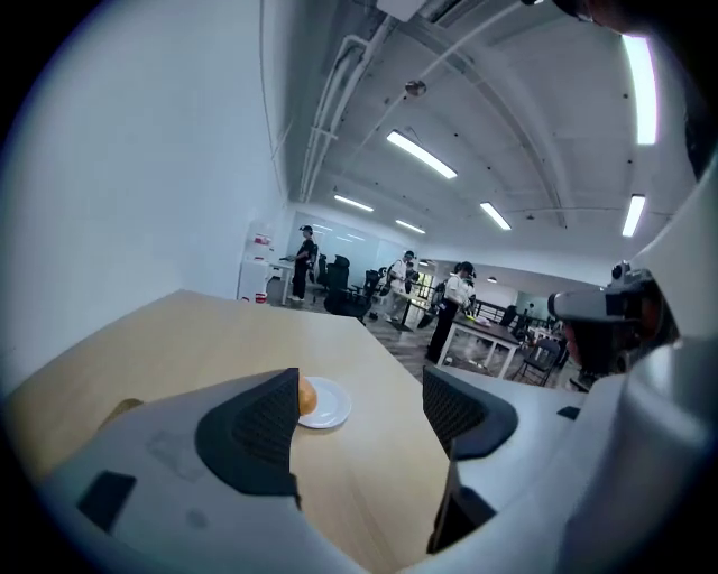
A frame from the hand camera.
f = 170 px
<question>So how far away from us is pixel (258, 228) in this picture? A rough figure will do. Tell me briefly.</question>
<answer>Judging by eye, pixel (258, 228) is 1.6 m from the camera.</answer>
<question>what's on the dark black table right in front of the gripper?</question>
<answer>the table in front of the gripper is actually light wood-coloured, with a plate and a round orange-ish item on it.</answer>
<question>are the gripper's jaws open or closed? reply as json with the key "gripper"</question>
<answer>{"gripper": "open"}</answer>
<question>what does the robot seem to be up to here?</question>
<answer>it seems to be picking up a round orange-ish item from a plate or placing it there.</answer>
